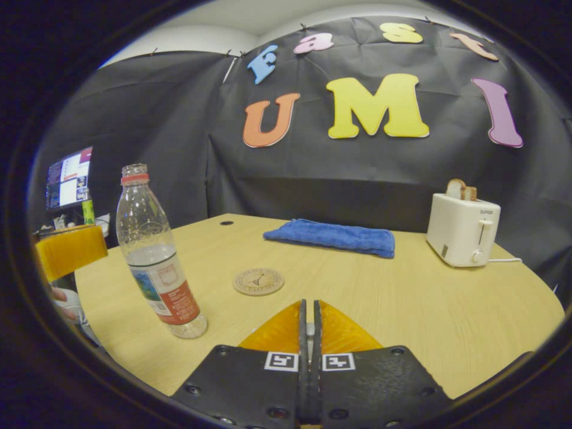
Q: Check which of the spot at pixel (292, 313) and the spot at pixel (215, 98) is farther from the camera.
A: the spot at pixel (215, 98)
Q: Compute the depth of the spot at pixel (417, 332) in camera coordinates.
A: 0.146 m, roughly.
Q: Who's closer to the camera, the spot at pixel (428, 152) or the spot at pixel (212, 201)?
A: the spot at pixel (428, 152)
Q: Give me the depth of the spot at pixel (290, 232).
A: The spot at pixel (290, 232) sits about 0.528 m away.
